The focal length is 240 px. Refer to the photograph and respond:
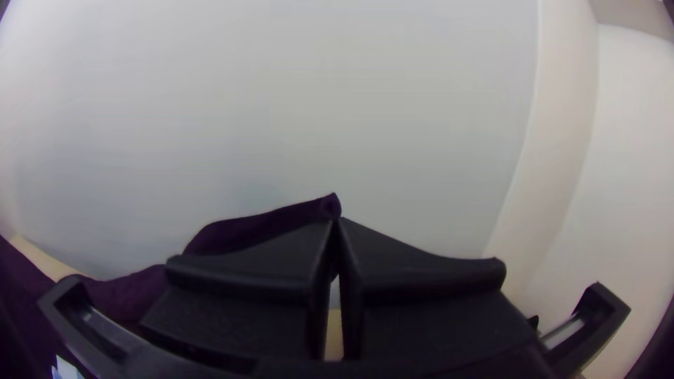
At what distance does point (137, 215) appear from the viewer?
29.6 centimetres

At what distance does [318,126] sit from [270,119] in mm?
70

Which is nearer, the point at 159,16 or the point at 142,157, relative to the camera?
the point at 159,16

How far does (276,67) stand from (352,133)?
0.492 feet

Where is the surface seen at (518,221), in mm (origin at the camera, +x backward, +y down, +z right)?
(-587, 191, 571)

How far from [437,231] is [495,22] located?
50.0 centimetres

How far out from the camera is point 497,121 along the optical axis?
464 millimetres

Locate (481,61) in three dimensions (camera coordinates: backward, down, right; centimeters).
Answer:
(-39.9, -20.4, 29.3)

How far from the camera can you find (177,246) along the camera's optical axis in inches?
13.18

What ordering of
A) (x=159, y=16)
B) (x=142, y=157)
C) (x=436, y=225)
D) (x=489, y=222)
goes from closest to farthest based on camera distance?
1. (x=159, y=16)
2. (x=142, y=157)
3. (x=436, y=225)
4. (x=489, y=222)

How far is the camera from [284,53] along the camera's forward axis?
30.1 cm

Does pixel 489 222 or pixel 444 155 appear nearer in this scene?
pixel 444 155

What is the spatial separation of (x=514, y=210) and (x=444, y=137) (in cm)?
42.2

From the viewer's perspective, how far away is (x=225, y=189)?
33.7cm

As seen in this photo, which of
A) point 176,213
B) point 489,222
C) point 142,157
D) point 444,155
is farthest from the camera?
point 489,222

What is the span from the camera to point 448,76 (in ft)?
1.27

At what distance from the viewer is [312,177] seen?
0.37 meters

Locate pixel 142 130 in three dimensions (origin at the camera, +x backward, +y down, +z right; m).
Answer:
(-0.267, -0.045, -0.288)

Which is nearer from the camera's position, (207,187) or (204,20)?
(204,20)

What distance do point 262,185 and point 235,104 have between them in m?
0.13

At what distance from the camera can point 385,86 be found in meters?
0.36

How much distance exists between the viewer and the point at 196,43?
0.847 feet

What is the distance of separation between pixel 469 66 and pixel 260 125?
1.293ft
